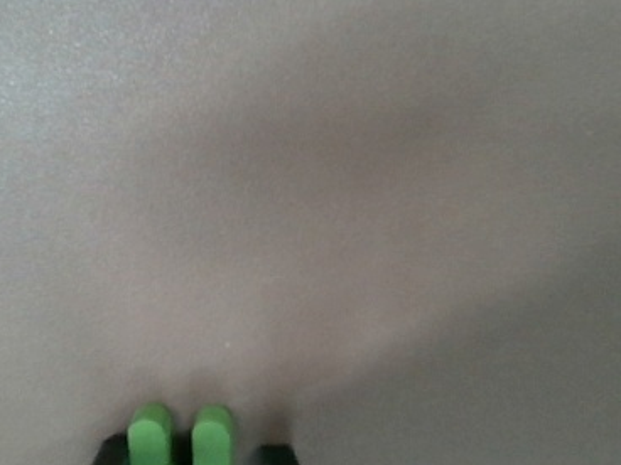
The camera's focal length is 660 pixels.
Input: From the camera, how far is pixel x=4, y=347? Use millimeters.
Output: 146
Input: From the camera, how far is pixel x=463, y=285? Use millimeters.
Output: 146
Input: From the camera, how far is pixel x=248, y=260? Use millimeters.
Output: 144
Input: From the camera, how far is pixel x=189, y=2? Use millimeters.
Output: 132
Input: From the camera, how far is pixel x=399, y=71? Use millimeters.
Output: 136
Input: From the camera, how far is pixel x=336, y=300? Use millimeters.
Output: 146
